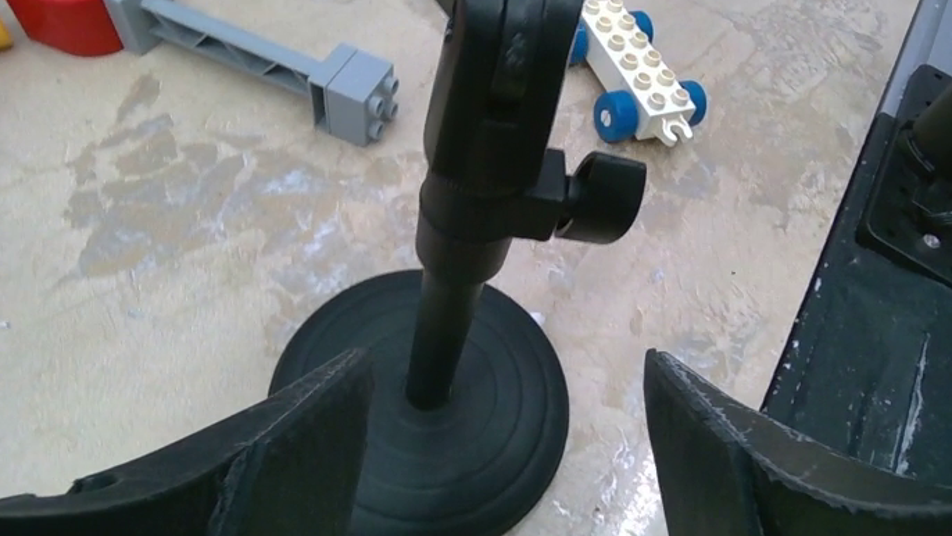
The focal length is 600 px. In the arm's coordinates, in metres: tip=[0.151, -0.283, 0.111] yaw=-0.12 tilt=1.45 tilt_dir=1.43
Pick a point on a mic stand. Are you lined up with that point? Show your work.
Mic stand: pixel (476, 235)
Going straight down, the gripper lands at: (473, 466)
Gap right in the image ~ -0.012 m
Gap up in the image ~ 0.009 m
Image right, in the arm's axes = (cos(yaw), sin(yaw)) = (cos(-0.12), sin(-0.12)) = (0.993, -0.120)
Image up, in the arm's axes = (-sin(yaw), cos(yaw)) = (0.120, 0.993)
Move = gap right * image right + gap up * image up = -0.012 * (0.993, -0.120) + 0.009 * (0.120, 0.993) = (-0.011, 0.010) m
Goal = tip + move = (0.151, -0.283) + (-0.011, 0.010) = (0.140, -0.273) m
Distance to move = sqrt((-0.011)**2 + 0.010**2) = 0.015 m
Lined up (within 0.02 m)? 0.015 < 0.02, so yes
